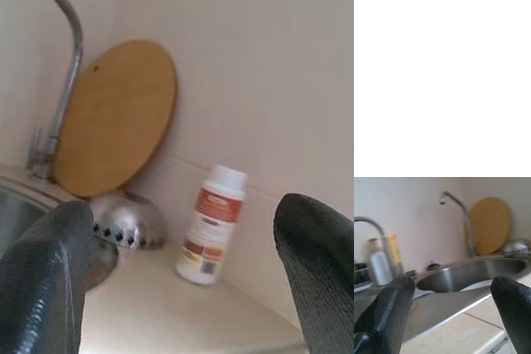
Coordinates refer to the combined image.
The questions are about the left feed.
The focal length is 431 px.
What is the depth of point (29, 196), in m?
0.621
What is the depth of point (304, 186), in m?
0.470
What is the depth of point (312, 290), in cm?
8.2
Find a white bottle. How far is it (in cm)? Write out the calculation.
Position in the image: (212, 226)
Edge pixels: (193, 282), (230, 168)
Size in the image = √((230 − 193)² + (282 − 168)²) = 120 px
Actual size ≈ 13.2 cm
Depth = focal length × actual size / size in the image = 431 × 13.2 / 120 = 47.4 cm
